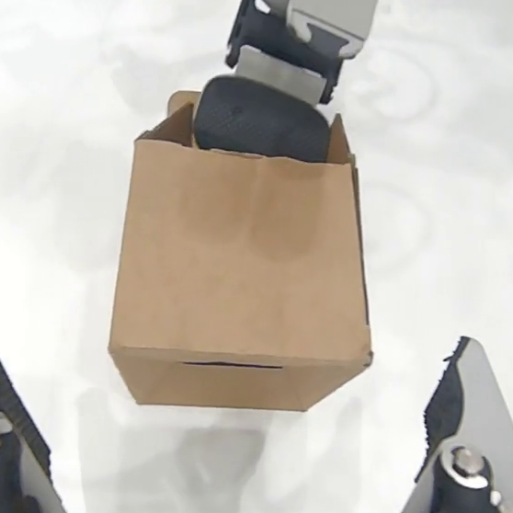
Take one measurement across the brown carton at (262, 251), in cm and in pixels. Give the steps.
Physical size ≈ 7.8 cm
Edges: (121, 246), (361, 255)
Apparent size = √((361 - 121)² + (255 - 246)²) = 240 px
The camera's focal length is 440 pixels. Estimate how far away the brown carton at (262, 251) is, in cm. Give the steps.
Distance = focal length × physical size / apparent size = 440 × 7.8 / 240 = 14.3 cm
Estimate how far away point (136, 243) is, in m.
0.14
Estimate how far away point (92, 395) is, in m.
0.20
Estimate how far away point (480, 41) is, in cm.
33.4
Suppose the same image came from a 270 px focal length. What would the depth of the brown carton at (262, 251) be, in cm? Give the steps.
Distance = focal length × physical size / apparent size = 270 × 7.8 / 240 = 8.8 cm
